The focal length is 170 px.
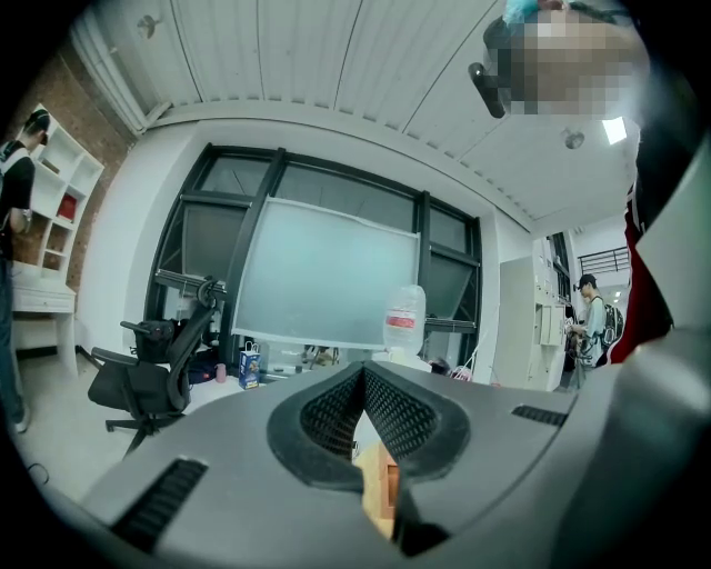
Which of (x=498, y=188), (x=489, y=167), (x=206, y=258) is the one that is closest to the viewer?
(x=206, y=258)

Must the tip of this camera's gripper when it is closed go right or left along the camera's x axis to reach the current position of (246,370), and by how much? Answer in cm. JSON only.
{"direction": "left", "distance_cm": 82.9}

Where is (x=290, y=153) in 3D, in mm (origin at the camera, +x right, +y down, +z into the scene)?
(-703, -1346, 1445)

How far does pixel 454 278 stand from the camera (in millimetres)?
1954

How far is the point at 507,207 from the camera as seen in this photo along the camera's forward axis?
5.982 feet

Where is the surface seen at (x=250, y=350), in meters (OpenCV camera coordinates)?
(-0.881, 0.567, 1.193)

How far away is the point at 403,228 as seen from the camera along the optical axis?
1858mm

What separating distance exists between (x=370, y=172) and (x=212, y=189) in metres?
1.728

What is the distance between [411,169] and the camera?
1.526m

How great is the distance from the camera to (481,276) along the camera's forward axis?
6.166 feet

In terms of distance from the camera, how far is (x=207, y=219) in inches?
48.89

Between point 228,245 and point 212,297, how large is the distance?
0.711 meters

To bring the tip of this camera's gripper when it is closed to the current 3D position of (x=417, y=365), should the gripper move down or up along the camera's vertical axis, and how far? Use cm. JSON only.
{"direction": "down", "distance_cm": 45.2}

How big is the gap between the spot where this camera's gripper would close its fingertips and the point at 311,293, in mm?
1381

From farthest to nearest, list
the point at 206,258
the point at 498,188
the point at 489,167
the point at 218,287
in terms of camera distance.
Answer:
the point at 498,188
the point at 489,167
the point at 206,258
the point at 218,287

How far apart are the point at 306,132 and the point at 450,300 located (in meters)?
2.472

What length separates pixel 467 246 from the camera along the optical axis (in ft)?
6.986

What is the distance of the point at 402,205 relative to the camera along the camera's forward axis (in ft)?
6.174

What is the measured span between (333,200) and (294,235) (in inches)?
22.80

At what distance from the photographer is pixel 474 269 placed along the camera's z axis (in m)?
1.935

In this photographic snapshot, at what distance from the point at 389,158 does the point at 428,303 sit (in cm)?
166.3

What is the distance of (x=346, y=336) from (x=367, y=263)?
0.705 m

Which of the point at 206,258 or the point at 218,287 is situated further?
the point at 206,258

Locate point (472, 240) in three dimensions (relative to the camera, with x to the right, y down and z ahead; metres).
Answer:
(1.634, -0.588, 2.082)

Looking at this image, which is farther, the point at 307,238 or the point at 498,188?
the point at 498,188

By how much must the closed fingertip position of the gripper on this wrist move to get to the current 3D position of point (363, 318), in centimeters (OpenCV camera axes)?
(5.0, 28.7, 143.0)

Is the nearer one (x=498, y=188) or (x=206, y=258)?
(x=206, y=258)
